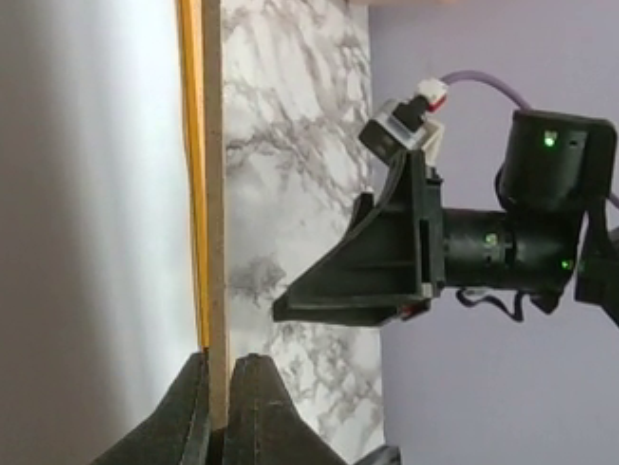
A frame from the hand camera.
Which object, point (37, 215) or point (274, 346), has more distance to the camera? Answer in JSON.

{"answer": "point (274, 346)"}

Which object, point (583, 126) or point (82, 40), has more distance to the camera? Answer in JSON.

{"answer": "point (583, 126)"}

Which object, point (401, 118) or point (141, 278), has more distance to the camera? Answer in JSON.

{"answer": "point (401, 118)"}

Give me the range from the camera to point (528, 260). (Unit: mm) Answer in JSON.

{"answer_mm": 499}

Can you measure point (583, 126) to point (37, 215)? (Unit: mm) Answer in JSON.

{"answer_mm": 341}

